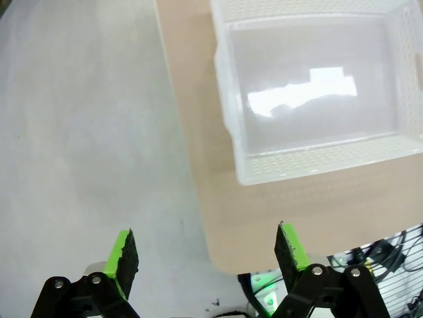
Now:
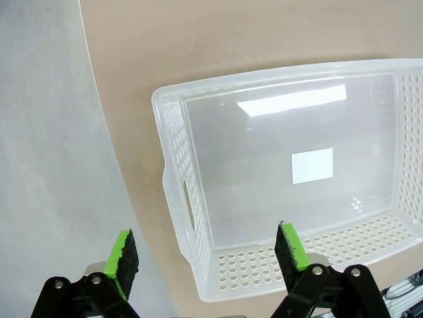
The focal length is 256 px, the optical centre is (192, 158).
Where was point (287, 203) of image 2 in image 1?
[308, 113]
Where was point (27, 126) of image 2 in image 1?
[54, 111]
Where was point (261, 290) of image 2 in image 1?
[294, 174]
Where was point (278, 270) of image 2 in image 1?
[306, 164]
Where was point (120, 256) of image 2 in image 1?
on the gripper
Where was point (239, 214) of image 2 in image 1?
[269, 120]
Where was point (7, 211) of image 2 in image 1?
[26, 196]
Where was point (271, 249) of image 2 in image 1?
[298, 154]
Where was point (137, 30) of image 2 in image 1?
out of view
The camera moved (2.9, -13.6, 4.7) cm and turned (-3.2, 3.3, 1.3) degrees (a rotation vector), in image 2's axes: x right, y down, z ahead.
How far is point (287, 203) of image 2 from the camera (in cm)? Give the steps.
Same point in image 1: (308, 113)
Lens distortion: too large to triangulate
Estimated depth ~ 28.4 cm
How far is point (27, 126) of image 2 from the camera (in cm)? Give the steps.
Same point in image 1: (54, 111)
Lens distortion: too large to triangulate
Estimated depth ~ 112.7 cm
